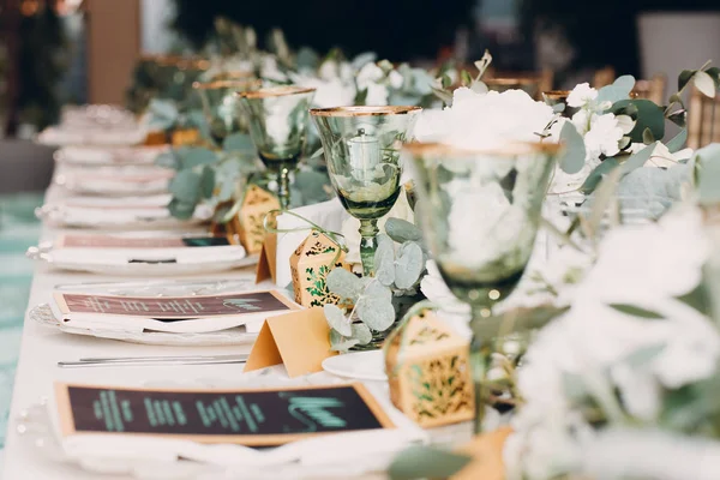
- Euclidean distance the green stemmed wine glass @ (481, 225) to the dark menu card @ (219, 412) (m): 0.216
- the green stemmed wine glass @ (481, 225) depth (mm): 951
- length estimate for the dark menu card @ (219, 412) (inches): 8.4
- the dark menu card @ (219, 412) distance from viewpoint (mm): 1023
